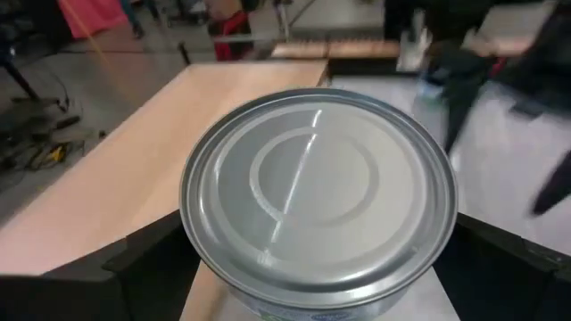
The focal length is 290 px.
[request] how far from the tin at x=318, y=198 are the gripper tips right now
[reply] 24 millimetres
